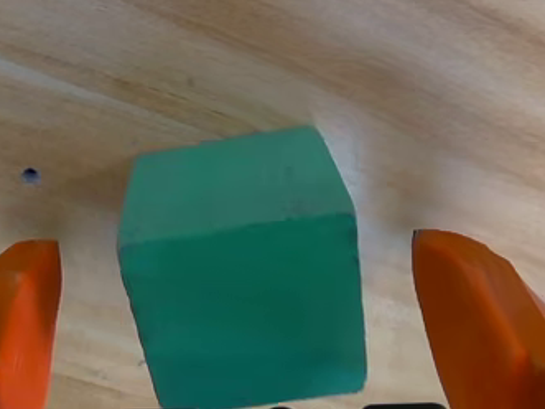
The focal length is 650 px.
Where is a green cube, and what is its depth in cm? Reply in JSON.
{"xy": [241, 266], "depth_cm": 11.1}
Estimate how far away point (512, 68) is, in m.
0.136
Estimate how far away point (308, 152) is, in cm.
12.8
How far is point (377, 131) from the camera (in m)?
0.142
